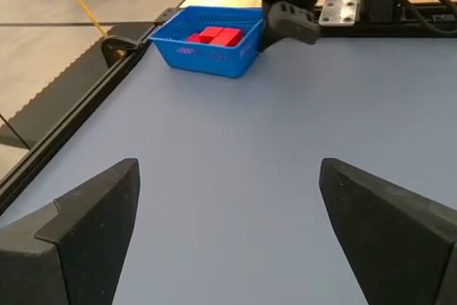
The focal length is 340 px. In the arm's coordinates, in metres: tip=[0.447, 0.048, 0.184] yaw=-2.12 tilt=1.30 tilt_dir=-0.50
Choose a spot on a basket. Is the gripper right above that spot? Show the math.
Basket: at (221, 61)
Going straight down, the gripper lands: below the image
Offset right in the image ≈ -0.004 m
Offset up in the image ≈ 0.349 m
Image right, in the arm's axes = (cos(yaw), sin(yaw)) = (cos(-2.12), sin(-2.12)) = (-0.522, -0.853)
Image up, in the arm's axes = (-sin(yaw), cos(yaw)) = (0.853, -0.522)
Move = offset right × image right + offset up × image up = -0.004 × (-0.522, -0.853) + 0.349 × (0.853, -0.522) = (0.300, -0.179) m
Goal = tip + move = (0.447, 0.048) + (0.300, -0.179) = (0.747, -0.131) m
Length of the move = √(0.300² + (-0.179)²) = 0.349 m
Lined up (within 0.02 m)? 0.349 ≥ 0.02, so no
